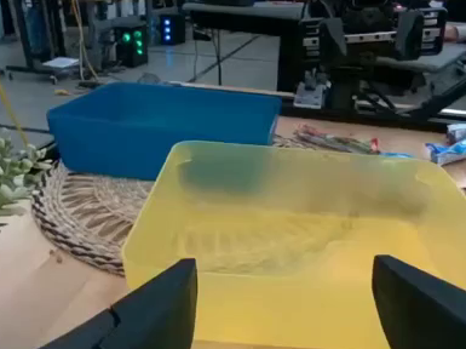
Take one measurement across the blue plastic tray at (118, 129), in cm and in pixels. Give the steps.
Physical span ~ 25.0 cm
Edges: (49, 126), (270, 139)
Apparent span = sqrt((270 - 49)**2 + (139 - 126)**2) = 221 px
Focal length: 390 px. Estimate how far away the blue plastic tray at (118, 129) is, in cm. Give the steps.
Depth = focal length * physical span / apparent span = 390 * 25.0 / 221 = 44.1 cm
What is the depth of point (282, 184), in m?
0.404
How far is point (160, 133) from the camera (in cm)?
42.1
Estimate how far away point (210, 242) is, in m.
0.366
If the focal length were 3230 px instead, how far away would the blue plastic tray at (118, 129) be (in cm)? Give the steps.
Depth = focal length * physical span / apparent span = 3230 * 25.0 / 221 = 365.4 cm
